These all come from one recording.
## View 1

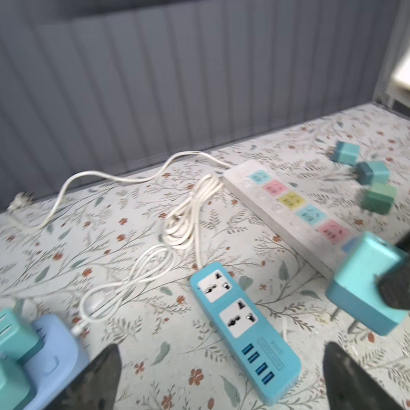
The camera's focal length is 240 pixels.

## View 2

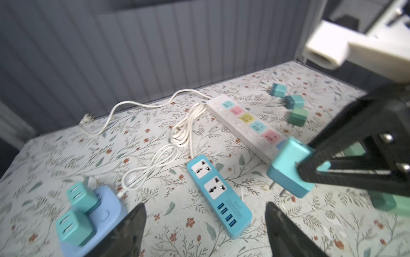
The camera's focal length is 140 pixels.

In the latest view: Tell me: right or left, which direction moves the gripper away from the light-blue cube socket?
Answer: left
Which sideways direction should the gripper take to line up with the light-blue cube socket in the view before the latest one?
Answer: right
